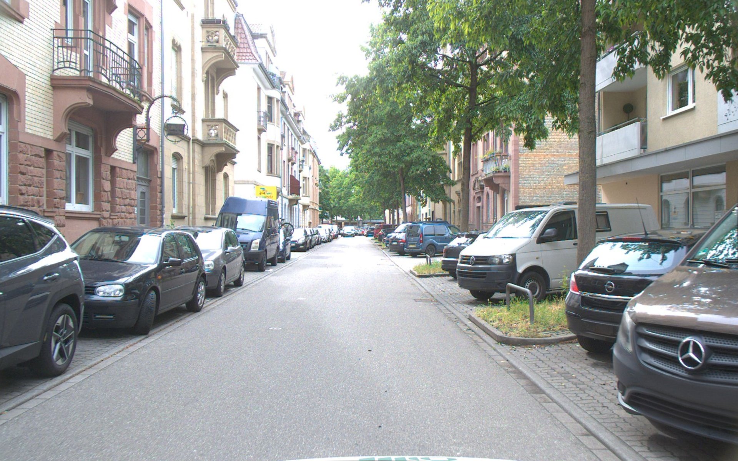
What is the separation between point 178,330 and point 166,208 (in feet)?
41.4

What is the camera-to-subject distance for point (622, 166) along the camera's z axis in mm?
19630

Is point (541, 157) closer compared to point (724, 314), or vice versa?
point (724, 314)

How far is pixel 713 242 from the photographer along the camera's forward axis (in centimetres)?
519

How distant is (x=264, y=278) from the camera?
18798 mm

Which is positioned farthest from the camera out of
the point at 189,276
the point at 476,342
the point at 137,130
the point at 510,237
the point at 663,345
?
the point at 137,130

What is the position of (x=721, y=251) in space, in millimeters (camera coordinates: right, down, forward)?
(2969, 204, 5317)

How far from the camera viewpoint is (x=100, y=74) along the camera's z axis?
13.6 m

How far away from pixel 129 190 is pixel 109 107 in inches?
116

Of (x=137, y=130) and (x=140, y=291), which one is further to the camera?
(x=137, y=130)

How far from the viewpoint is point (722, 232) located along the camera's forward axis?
5.24m

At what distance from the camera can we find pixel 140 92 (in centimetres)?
1597

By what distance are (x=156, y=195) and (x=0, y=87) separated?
883 cm

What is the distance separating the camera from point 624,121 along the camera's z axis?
24540mm

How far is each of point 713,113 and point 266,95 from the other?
108ft

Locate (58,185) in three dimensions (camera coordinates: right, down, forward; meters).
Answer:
(-6.79, -0.84, 13.31)

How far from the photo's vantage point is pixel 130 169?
57.3 feet

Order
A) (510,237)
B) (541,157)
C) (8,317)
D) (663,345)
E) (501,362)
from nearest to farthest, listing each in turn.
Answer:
(663,345)
(8,317)
(501,362)
(510,237)
(541,157)

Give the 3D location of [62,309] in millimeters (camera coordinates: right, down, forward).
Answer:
(-3191, 805, 6335)

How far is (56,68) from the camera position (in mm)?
13155

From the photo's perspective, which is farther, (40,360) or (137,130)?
(137,130)

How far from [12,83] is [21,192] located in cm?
194

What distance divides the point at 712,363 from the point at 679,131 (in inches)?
666
